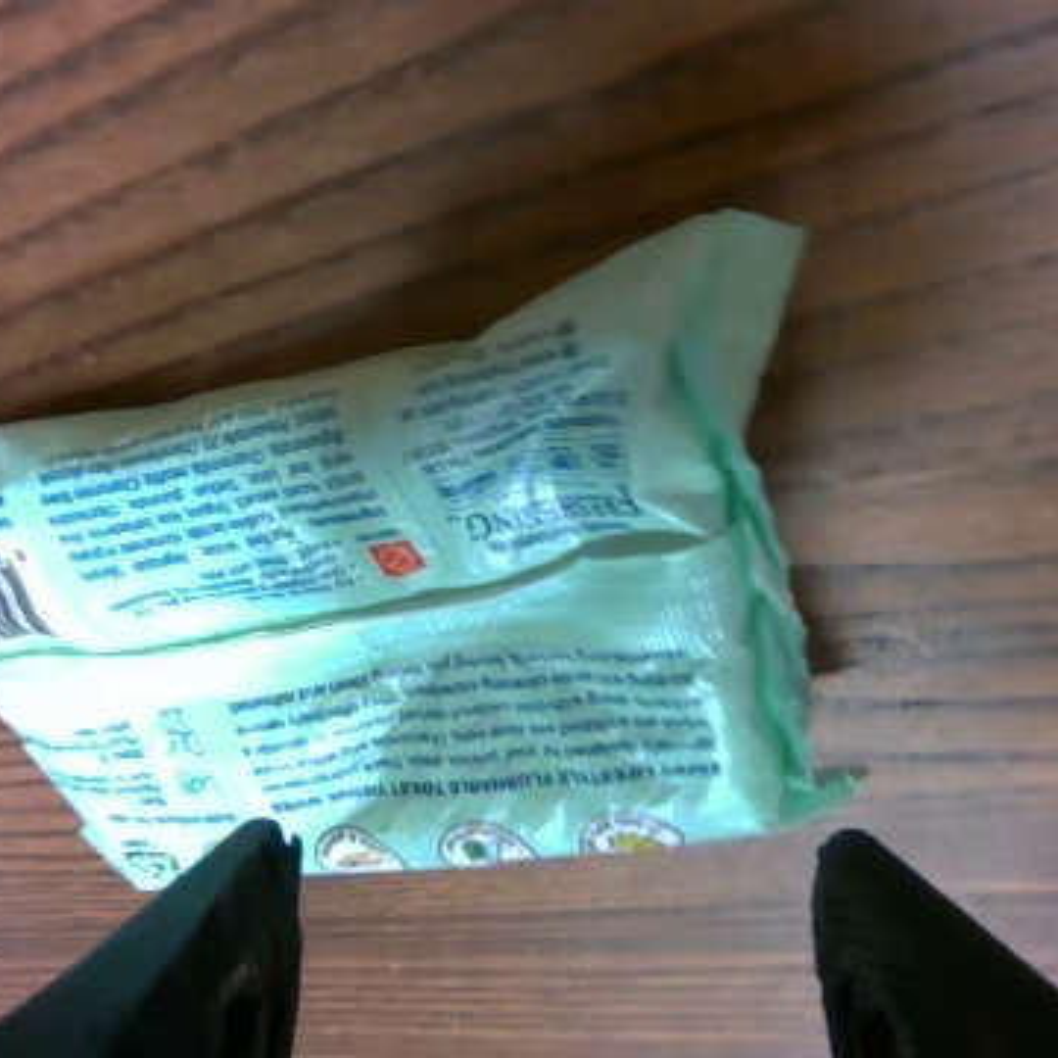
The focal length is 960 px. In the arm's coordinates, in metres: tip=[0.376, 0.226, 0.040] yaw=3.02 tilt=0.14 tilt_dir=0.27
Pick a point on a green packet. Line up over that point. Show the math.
Green packet: pixel (365, 601)
Where the gripper would land: (598, 771)
Error right in the image ≈ -0.026 m
Error up in the image ≈ 0.018 m
Image right, in the arm's axes = (cos(yaw), sin(yaw)) = (cos(3.02), sin(3.02)) = (-0.993, 0.121)
Image up, in the arm's axes = (-sin(yaw), cos(yaw)) = (-0.121, -0.993)
Move = error right × image right + error up × image up = -0.026 × (-0.993, 0.121) + 0.018 × (-0.121, -0.993) = (0.024, -0.021) m
New position = tip + move = (0.376, 0.226) + (0.024, -0.021) = (0.400, 0.205) m
Length of the move = √(0.024² + (-0.021)²) = 0.032 m
Lined up already (within 0.02 m)? 0.032 ≥ 0.02, so no
